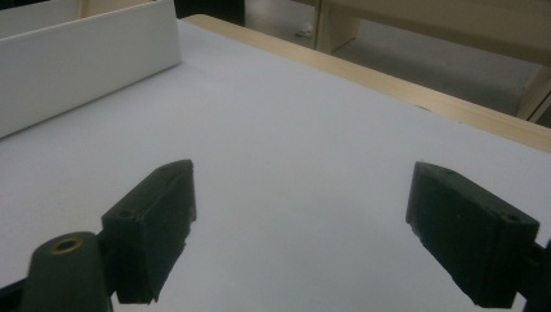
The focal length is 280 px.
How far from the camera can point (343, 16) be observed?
1.910 metres

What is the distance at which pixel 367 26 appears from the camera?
7.708 ft

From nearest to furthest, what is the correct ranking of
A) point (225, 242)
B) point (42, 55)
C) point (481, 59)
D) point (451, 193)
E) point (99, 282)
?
point (99, 282) < point (451, 193) < point (225, 242) < point (42, 55) < point (481, 59)

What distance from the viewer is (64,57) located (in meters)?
0.308

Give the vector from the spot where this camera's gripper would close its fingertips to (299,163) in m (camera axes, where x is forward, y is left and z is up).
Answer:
(0.175, -0.016, -0.001)

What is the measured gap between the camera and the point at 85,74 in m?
0.332

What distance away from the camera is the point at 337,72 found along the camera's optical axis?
468 millimetres

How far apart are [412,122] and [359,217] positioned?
0.162m

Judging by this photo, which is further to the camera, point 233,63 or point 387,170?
point 233,63

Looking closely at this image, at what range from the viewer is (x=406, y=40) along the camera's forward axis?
7.183 ft

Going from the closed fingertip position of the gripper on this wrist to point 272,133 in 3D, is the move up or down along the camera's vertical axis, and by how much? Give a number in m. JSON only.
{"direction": "up", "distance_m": 0.032}

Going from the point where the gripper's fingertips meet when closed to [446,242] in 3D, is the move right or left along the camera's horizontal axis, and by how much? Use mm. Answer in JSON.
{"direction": "right", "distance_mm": 40}

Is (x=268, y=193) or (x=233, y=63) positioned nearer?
(x=268, y=193)

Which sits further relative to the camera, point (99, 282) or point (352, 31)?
point (352, 31)

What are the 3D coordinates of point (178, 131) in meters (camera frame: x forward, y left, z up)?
(0.320, 0.109, 0.027)

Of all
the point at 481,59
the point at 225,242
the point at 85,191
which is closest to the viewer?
the point at 225,242

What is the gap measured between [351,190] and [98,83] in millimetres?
326

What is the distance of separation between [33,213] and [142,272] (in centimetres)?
24.7

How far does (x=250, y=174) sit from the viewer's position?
27.5 centimetres

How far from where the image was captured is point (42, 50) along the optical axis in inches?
11.42

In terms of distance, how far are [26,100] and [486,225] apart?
1.313ft

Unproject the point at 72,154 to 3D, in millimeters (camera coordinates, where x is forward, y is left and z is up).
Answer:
(291, 210, 2)

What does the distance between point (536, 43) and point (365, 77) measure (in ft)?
4.124

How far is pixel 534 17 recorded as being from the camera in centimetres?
114.9

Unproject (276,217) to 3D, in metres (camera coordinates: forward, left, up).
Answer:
(0.241, -0.001, -0.053)

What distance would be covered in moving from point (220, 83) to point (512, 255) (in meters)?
0.376

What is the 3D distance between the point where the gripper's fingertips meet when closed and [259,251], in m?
0.128
